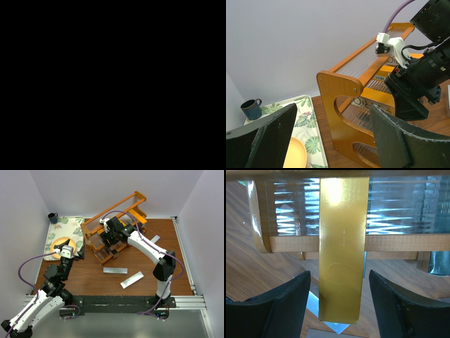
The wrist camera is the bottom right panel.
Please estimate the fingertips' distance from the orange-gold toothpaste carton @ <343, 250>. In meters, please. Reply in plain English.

About 0.040 m.

